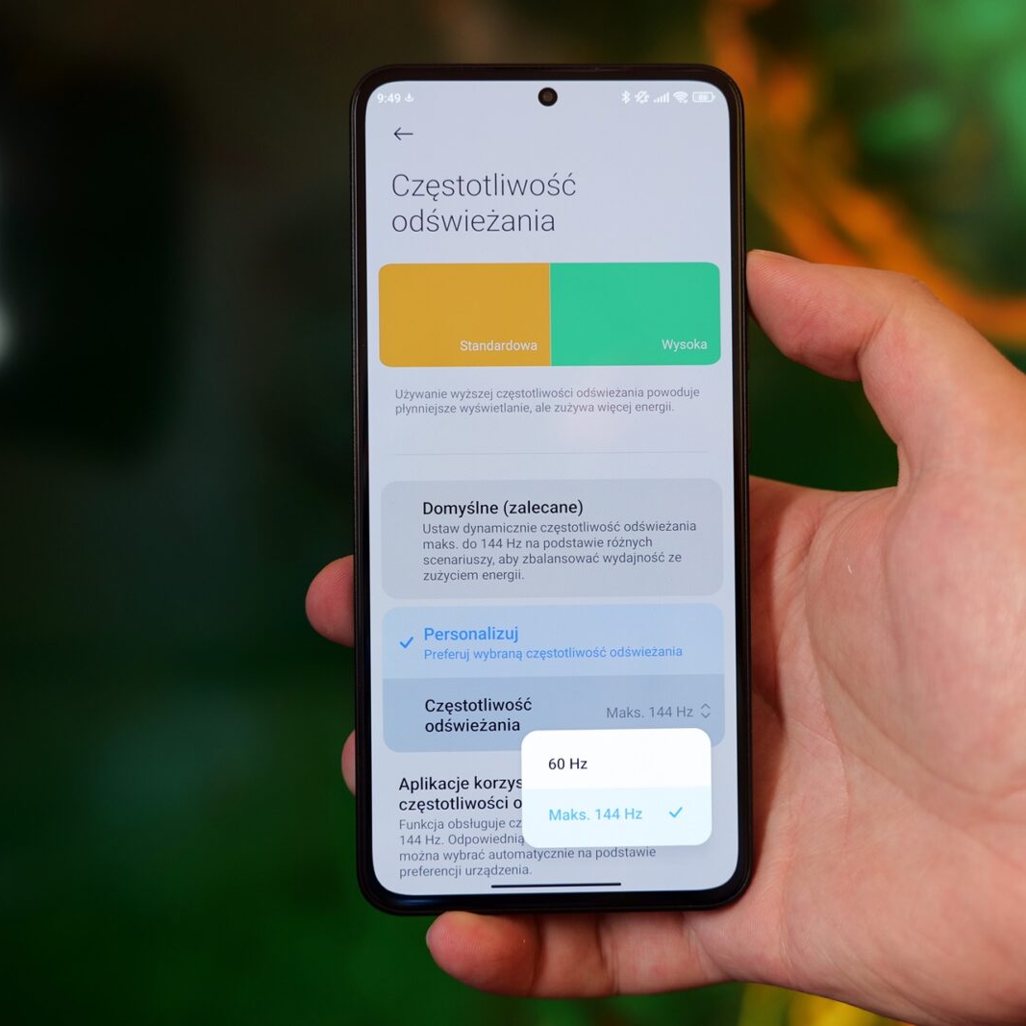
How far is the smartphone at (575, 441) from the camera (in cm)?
38.6
